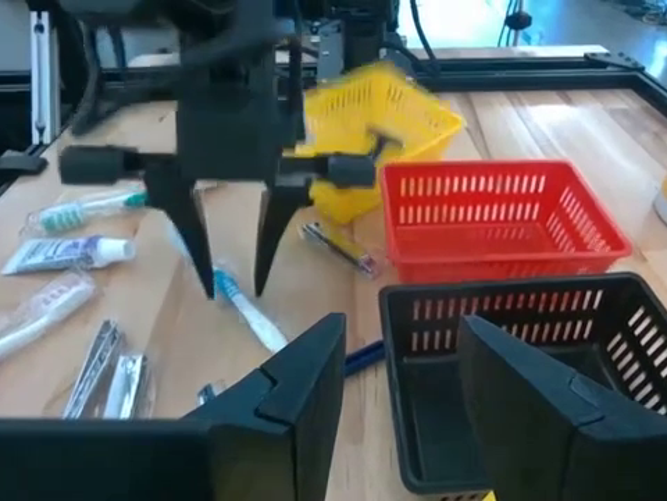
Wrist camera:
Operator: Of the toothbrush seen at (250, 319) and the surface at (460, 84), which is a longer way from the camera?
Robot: surface at (460, 84)
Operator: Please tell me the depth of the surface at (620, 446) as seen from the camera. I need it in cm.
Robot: 4.6
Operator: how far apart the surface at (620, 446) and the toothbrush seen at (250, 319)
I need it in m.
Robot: 0.274
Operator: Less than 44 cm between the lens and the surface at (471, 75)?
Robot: No
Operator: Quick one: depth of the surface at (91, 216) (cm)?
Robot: 41.6
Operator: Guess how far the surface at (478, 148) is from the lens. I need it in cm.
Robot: 48.0
